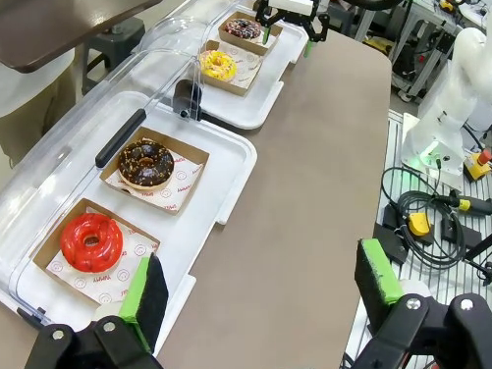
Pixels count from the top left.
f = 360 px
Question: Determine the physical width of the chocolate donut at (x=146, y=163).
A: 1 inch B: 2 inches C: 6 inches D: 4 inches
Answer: D: 4 inches

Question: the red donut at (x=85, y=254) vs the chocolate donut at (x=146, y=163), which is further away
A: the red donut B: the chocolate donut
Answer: B: the chocolate donut

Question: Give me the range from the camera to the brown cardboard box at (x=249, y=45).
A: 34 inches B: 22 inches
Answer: A: 34 inches

